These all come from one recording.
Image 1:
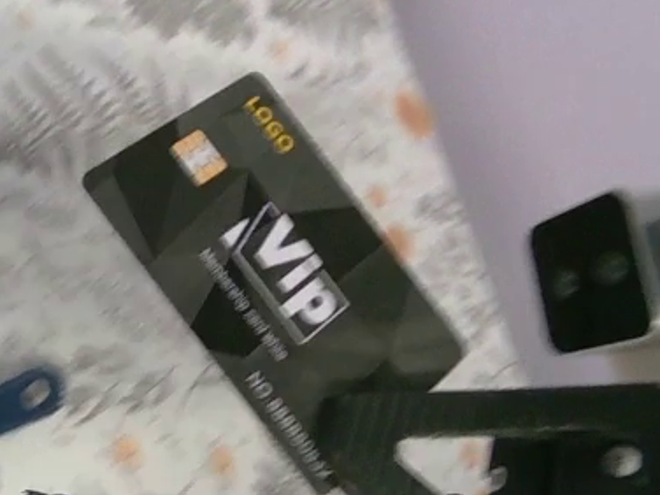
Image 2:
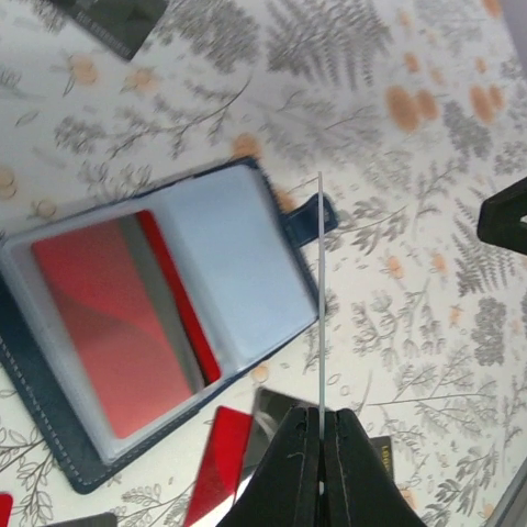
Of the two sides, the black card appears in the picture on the left.
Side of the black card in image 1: left.
